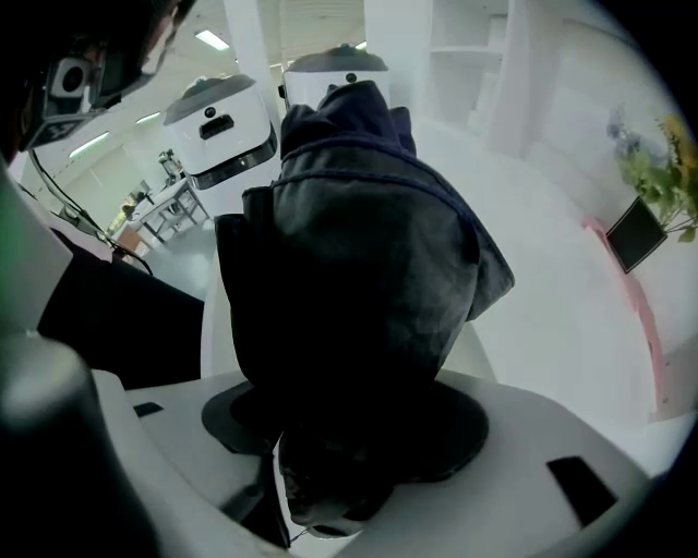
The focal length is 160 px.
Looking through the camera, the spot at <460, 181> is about 20.2 centimeters away.
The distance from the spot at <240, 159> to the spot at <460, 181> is 82.6 centimeters.
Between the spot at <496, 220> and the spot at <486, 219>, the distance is 1.6 centimeters.
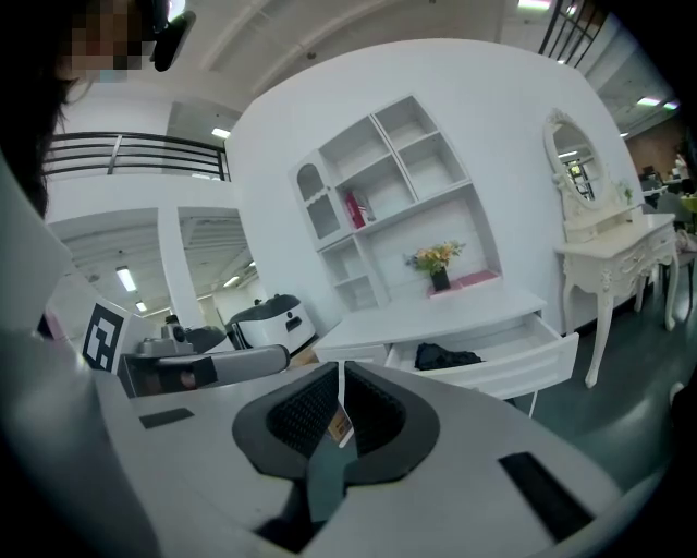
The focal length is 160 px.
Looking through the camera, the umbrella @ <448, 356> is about 45.5 centimeters away.
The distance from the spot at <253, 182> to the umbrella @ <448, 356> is 224.5 centimeters.
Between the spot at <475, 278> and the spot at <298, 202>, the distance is 122.8 centimeters.
